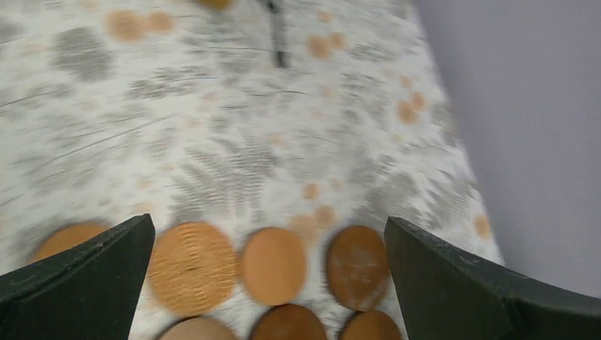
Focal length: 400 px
So which is further, the spot at pixel <319, 121> or the spot at pixel <28, 57>? -> the spot at pixel <319, 121>
So which is further, the spot at pixel <236, 9> or the spot at pixel <516, 41>? -> the spot at pixel <516, 41>
So which is further, the spot at pixel <265, 114> or the spot at pixel <30, 18>? -> the spot at pixel <265, 114>
distance camera the spot at pixel <42, 139>
Roughly is fine. -> approximately 36 cm
